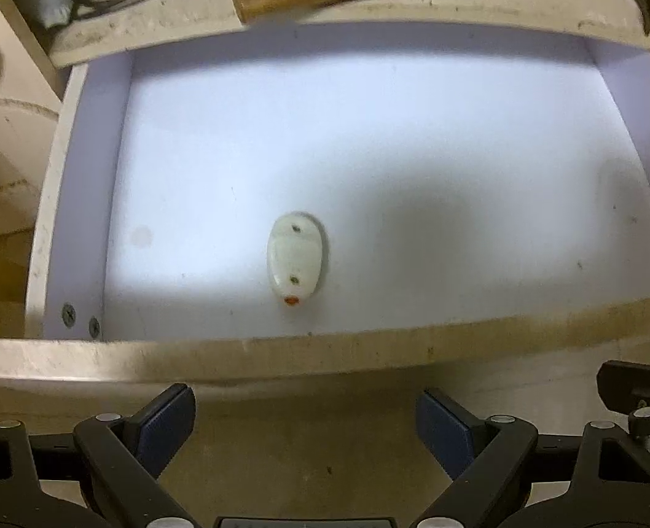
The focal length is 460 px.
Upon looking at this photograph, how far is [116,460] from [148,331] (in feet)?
0.62

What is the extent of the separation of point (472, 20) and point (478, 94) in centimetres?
8.0

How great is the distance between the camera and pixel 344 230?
0.28 m

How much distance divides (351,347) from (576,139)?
0.26 metres

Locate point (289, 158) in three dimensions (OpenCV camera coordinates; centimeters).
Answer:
(-2.3, -7.0, 29.5)

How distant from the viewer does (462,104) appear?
312mm

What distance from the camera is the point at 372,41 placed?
33.4cm

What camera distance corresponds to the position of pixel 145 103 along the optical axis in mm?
314

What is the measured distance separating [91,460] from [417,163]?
10.45 inches

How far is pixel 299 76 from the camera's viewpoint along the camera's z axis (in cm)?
32.1

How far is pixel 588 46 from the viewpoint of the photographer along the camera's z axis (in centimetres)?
33.7

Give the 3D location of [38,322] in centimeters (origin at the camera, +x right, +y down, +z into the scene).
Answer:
(-13.7, 2.6, 18.6)

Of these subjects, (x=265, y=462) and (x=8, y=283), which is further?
(x=8, y=283)

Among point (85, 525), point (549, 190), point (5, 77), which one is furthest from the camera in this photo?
point (549, 190)

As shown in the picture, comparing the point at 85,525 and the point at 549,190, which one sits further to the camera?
the point at 549,190

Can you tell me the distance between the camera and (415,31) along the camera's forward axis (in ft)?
1.11

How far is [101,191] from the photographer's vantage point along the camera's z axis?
268 millimetres
